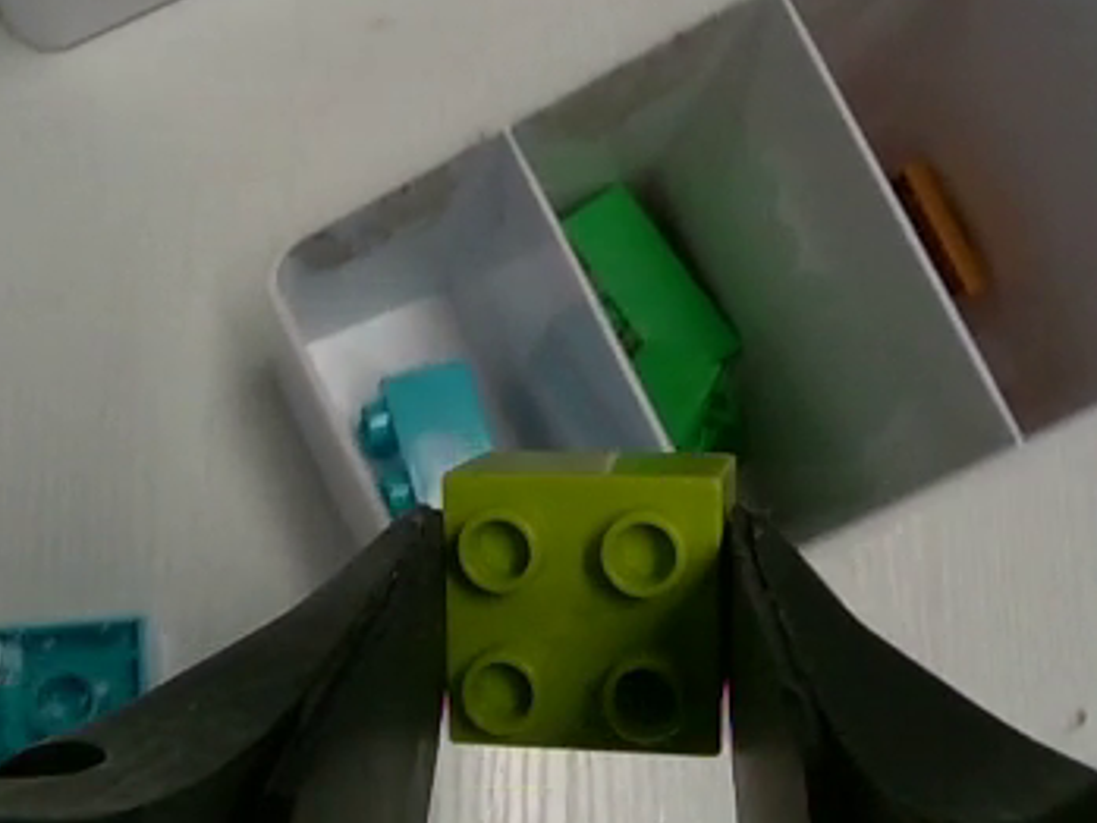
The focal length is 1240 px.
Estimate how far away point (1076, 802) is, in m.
0.040
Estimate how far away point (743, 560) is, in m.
0.126
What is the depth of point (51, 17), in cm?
27.9
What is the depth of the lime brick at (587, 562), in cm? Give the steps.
Physical size ≈ 3.2 cm
Edges: (582, 746), (590, 454)
Apparent size = √((590 - 582)² + (746 - 454)²) = 292 px
Distance = focal length × physical size / apparent size = 1240 × 3.2 / 292 = 13.6 cm
